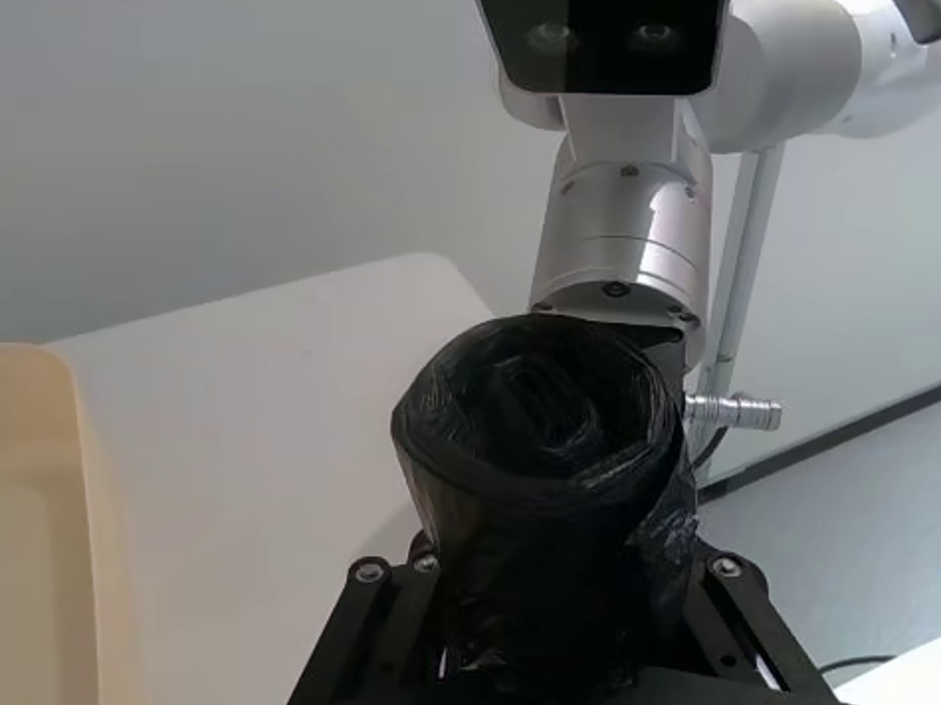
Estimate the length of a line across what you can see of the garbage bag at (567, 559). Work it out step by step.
Physical span ≈ 6.1 cm
Endpoints: (513, 318), (599, 698)
Span in pixels = sqrt((599 - 513)^2 + (698 - 318)^2) = 390 px
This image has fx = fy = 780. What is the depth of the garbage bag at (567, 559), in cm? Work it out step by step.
Distance from the camera = focal length * physical span / span in pixels = 780 * 6.1 / 390 = 12.2 cm
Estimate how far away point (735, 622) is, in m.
0.143
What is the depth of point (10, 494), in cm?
46.4
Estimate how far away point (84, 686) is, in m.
0.384
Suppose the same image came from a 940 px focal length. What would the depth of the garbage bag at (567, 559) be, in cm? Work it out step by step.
Distance from the camera = focal length * physical span / span in pixels = 940 * 6.1 / 390 = 14.7 cm
